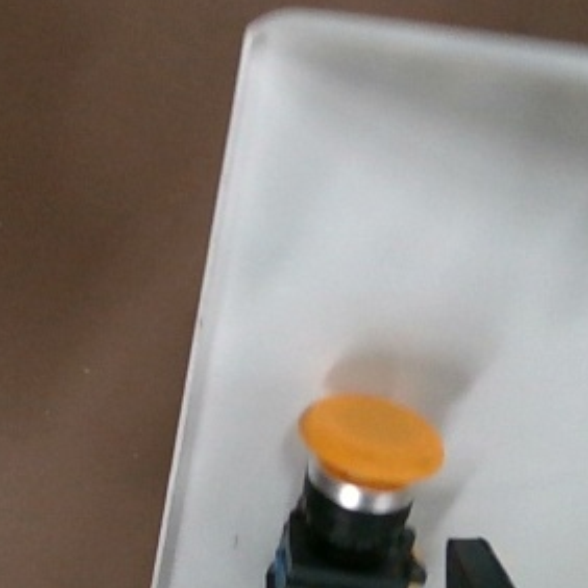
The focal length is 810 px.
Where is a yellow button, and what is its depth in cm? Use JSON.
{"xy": [368, 441], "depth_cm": 21.6}
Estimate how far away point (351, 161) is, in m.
0.22
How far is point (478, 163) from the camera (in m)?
0.21
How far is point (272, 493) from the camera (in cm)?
24.1
